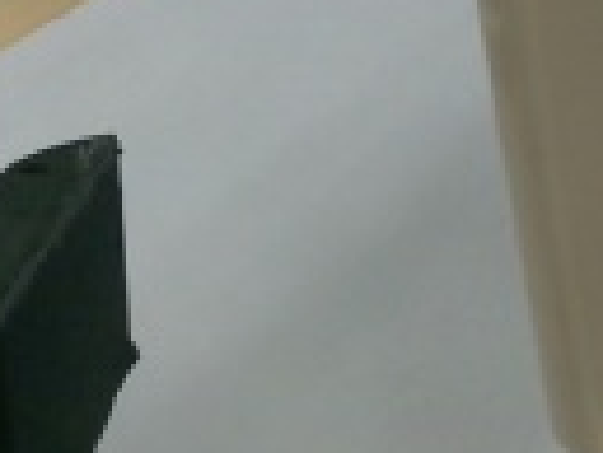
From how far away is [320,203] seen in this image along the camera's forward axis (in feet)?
1.223

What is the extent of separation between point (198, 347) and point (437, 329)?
0.245 ft

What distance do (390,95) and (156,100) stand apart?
9.9 centimetres

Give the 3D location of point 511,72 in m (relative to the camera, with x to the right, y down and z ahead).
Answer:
(0.032, -0.023, 0.150)

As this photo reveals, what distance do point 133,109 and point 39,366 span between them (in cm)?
35.9

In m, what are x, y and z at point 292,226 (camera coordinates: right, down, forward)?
(-0.003, -0.001, 0.364)

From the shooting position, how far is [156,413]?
304mm

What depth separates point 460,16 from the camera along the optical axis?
467 mm

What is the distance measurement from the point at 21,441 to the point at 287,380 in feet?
0.782

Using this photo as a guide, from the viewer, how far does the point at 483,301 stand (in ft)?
1.079

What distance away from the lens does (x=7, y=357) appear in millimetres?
71

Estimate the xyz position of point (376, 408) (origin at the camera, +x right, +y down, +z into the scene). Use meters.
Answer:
(0.022, 0.052, 0.300)

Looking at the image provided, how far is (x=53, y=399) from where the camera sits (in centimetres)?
8.1

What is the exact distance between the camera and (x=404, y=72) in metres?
0.434

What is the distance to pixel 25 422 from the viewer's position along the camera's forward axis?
75 mm

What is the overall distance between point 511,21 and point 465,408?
0.173 meters

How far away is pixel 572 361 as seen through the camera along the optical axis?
0.585ft
